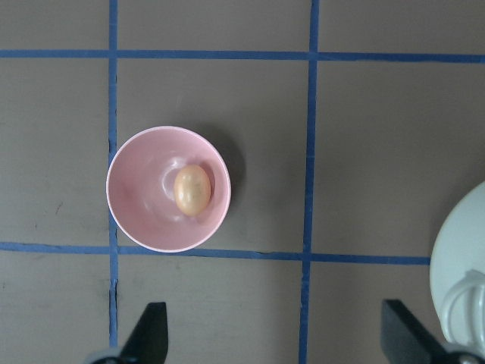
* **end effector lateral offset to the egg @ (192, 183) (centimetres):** left by 7.1
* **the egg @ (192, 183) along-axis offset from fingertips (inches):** 9.4
